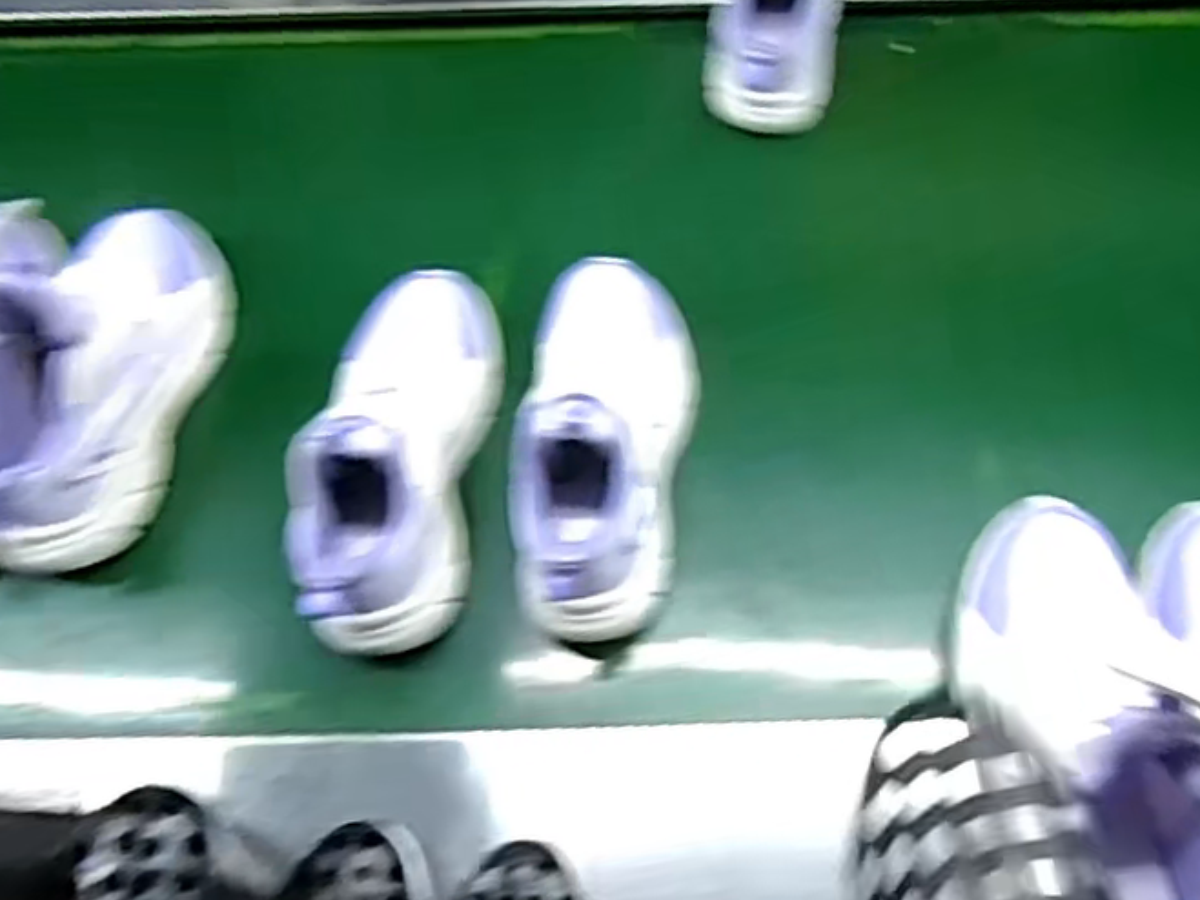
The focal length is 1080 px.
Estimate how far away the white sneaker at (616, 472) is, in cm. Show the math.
Opposite edges: (630, 260), (569, 644)
True size across the view ~ 24.3 cm
Size in the image = sqrt((630 - 569)**2 + (644 - 260)**2) = 389 px
Depth = focal length * true size / size in the image = 1080 * 24.3 / 389 = 67.5 cm
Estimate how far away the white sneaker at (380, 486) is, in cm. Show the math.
Opposite edges: (421, 269), (354, 655)
True size across the view ~ 24.1 cm
Size in the image = sqrt((421 - 354)**2 + (655 - 269)**2) = 392 px
Depth = focal length * true size / size in the image = 1080 * 24.1 / 392 = 66.4 cm
